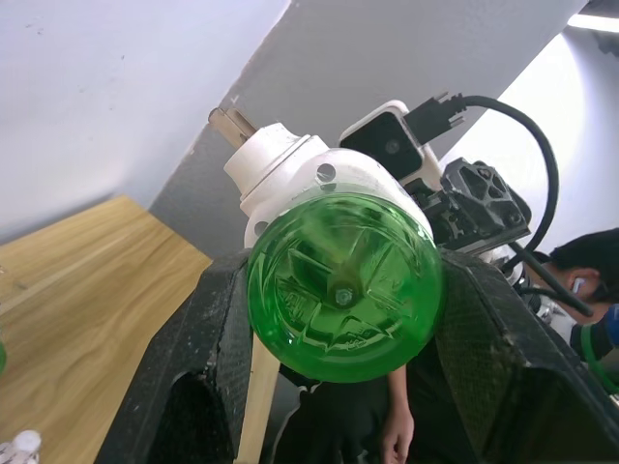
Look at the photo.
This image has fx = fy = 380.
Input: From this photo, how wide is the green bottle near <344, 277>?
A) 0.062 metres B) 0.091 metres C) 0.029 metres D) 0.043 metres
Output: D
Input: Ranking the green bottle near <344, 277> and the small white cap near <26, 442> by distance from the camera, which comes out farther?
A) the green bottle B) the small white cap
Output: B
